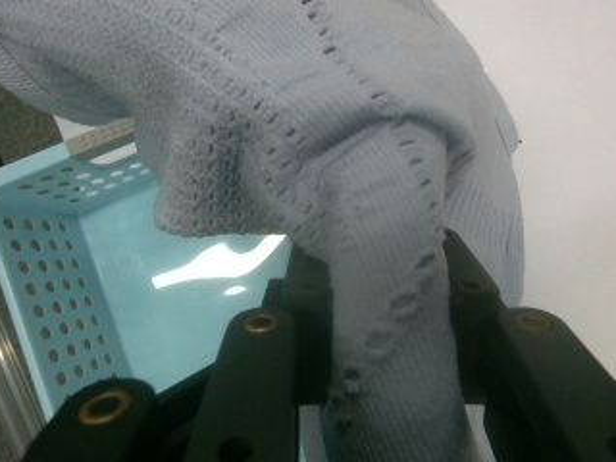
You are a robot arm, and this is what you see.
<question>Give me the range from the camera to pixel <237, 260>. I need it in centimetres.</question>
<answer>33.3</answer>
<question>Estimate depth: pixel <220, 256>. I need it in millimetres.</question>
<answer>334</answer>
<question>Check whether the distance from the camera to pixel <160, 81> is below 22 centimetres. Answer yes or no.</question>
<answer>Yes</answer>
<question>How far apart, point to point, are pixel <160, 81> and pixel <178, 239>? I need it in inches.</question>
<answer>10.2</answer>
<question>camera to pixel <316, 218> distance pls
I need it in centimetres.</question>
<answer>8.7</answer>
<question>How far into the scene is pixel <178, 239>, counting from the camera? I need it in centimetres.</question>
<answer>33.7</answer>
